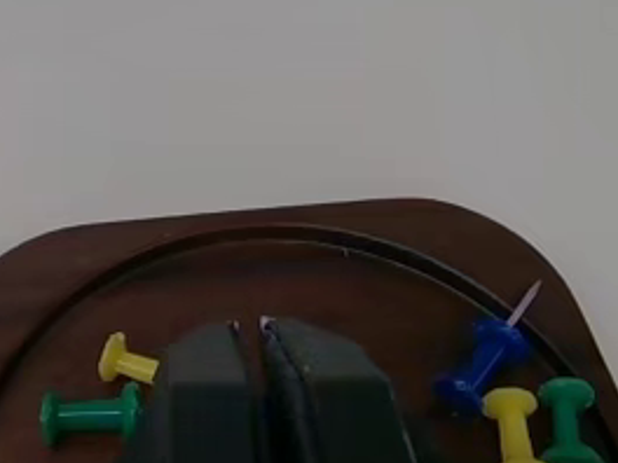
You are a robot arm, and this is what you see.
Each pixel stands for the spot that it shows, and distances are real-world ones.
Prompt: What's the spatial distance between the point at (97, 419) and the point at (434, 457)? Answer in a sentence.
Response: Measured point to point, the point at (97, 419) and the point at (434, 457) are 0.075 m apart.

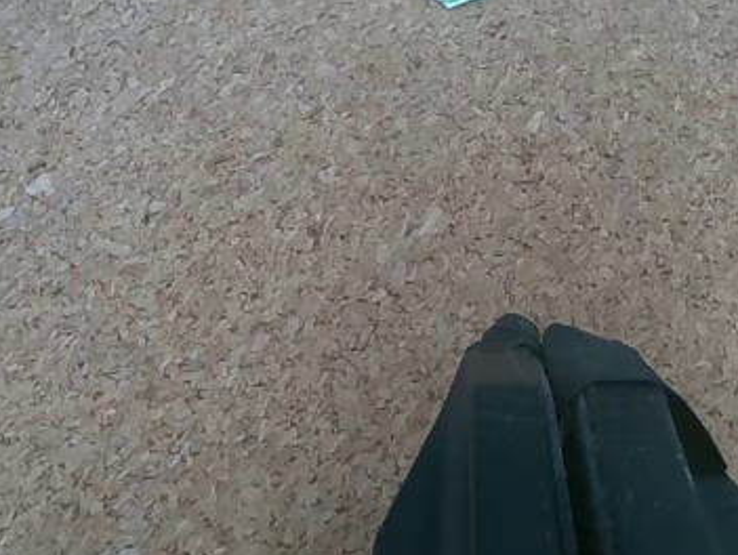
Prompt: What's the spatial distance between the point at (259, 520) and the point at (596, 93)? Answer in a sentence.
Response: Measured point to point, the point at (259, 520) and the point at (596, 93) are 0.083 m apart.

